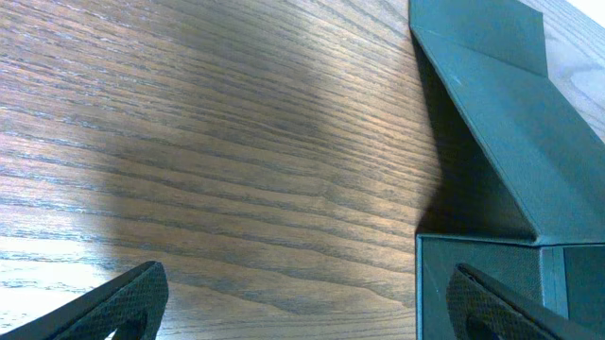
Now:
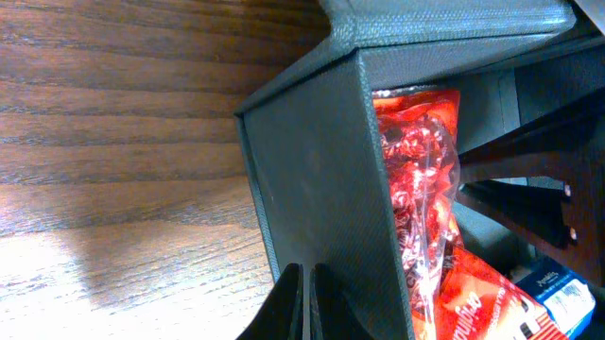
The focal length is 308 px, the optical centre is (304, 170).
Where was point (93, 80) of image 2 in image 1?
[359, 206]
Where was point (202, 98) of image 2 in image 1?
[399, 224]
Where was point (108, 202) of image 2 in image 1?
[350, 272]
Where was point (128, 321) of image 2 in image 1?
out of view
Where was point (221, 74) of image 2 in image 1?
[409, 213]
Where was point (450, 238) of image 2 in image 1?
out of view
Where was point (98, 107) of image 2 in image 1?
[358, 220]
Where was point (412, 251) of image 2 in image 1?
out of view
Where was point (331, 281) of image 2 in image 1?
on the gripper
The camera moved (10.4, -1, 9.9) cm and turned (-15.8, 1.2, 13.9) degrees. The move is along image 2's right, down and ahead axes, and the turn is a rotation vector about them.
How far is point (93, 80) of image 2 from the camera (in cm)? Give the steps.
In image 1: (359, 206)
Lens distortion: small
Corrected for the turn = (359, 206) rotated by (15.8, -1.2, -13.9) degrees = (350, 108)
Parallax in x = 350 - 93 = 257 px
Pixels from centre = 350 - 304 = 46 px
Depth = (focal length * move right - pixels from centre * move ahead) / parallax = (308 * 10.4 - 46 * 9.9) / 257 = (3203.2 - 455.4) / 257 = 2747.8 / 257 = 10.7 cm
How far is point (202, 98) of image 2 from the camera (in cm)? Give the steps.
In image 1: (399, 224)
Lens distortion: small
Corrected for the turn = (399, 224) rotated by (15.8, -1.2, -13.9) degrees = (392, 116)
Parallax in x = 392 - 202 = 190 px
Pixels from centre = 392 - 304 = 88 px
Depth = (focal length * move right - pixels from centre * move ahead) / parallax = (308 * 10.4 - 88 * 9.9) / 190 = (3203.2 - 871.2) / 190 = 2332 / 190 = 12.3 cm
